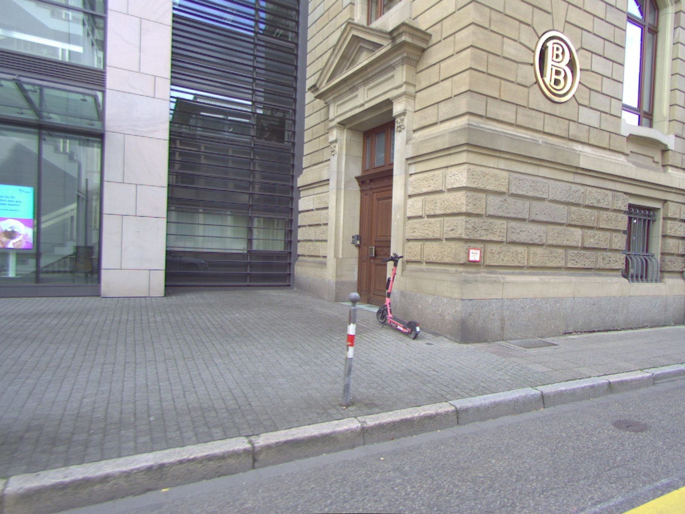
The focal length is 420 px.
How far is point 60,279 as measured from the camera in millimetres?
9073

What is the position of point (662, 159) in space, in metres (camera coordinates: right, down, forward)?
(7.34, -2.14, 9.38)

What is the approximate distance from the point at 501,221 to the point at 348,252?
4.03 meters

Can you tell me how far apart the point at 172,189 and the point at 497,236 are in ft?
25.7

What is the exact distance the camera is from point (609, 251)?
841 cm

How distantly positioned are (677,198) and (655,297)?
2404 millimetres

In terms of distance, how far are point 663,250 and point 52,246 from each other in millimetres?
26780

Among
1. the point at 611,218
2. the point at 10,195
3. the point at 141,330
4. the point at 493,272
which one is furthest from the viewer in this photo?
the point at 10,195

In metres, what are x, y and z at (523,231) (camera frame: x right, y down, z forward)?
(3.15, -0.42, 7.20)

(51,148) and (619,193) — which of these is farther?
(51,148)

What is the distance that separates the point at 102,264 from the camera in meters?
9.11

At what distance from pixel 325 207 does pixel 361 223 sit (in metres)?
1.07

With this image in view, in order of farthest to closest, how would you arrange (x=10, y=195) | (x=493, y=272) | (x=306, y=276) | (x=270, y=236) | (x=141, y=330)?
1. (x=10, y=195)
2. (x=270, y=236)
3. (x=306, y=276)
4. (x=493, y=272)
5. (x=141, y=330)

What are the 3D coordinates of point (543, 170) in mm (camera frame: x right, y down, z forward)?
(3618, -1494, 7455)

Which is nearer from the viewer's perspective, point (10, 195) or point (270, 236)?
point (270, 236)

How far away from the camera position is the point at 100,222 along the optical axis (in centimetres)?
914

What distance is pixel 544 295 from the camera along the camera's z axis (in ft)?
24.4

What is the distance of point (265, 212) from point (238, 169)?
128 cm

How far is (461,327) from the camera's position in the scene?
6.55 metres

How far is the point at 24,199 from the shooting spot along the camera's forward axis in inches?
897

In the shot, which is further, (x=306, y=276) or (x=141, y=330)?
(x=306, y=276)

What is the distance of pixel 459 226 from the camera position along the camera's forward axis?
662 centimetres

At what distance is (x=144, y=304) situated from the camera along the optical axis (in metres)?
8.30
